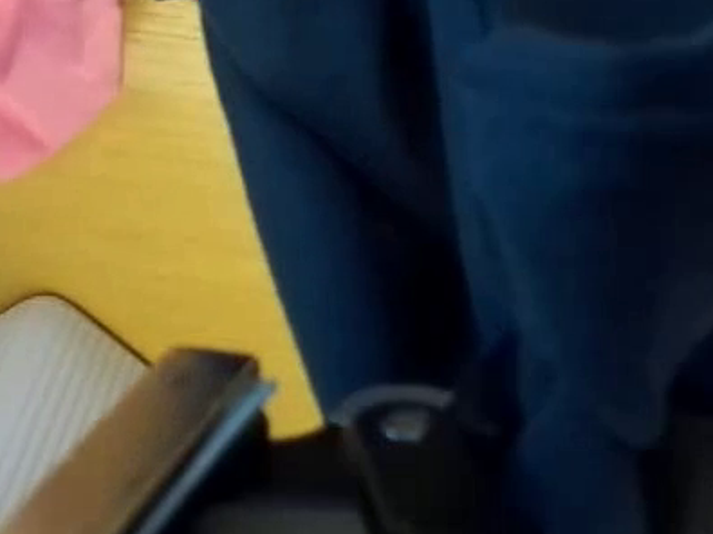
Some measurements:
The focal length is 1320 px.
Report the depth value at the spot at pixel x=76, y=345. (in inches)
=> 20.8 inches.
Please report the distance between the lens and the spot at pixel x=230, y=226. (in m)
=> 0.502 meters.
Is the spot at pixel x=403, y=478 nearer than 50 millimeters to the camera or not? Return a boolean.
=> False
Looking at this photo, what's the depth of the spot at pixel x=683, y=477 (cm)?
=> 12.6 centimeters.
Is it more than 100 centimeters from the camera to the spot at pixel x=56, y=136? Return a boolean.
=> False
